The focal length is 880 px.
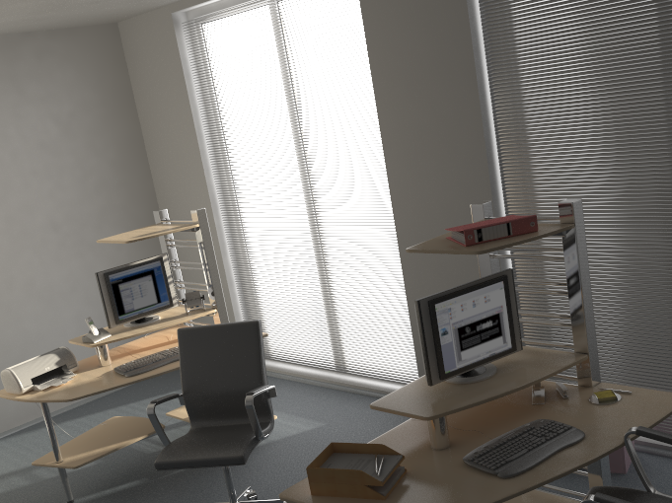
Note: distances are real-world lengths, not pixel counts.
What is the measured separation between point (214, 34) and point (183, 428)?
292cm

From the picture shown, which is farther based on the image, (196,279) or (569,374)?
(196,279)

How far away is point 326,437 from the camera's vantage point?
5660 millimetres

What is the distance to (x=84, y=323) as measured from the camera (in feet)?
23.7

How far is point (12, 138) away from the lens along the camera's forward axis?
6802 millimetres

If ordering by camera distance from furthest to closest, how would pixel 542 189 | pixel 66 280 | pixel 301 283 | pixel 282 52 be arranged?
pixel 66 280 > pixel 301 283 > pixel 282 52 > pixel 542 189

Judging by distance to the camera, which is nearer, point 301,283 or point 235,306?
point 301,283

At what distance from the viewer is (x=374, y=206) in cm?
587

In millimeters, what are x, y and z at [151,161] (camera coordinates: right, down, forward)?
(-1593, -776, 7589)

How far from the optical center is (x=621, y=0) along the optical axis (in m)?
4.30

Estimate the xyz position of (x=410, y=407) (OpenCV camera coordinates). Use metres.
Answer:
(0.30, 0.64, 3.56)

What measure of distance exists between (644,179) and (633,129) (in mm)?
258

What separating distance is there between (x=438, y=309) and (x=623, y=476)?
1.67m

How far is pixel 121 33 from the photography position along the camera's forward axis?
740cm

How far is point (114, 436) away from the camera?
5543 millimetres

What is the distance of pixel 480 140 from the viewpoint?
5024 mm

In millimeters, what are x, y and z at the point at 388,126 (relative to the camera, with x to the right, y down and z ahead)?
(325, -774, 5506)

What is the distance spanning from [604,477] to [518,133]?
195cm

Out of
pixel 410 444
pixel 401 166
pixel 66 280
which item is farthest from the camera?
pixel 66 280

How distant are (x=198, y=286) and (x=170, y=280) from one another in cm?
168

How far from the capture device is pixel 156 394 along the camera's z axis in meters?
7.14

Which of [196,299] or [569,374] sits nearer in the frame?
[569,374]

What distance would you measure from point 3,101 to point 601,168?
4.54 metres
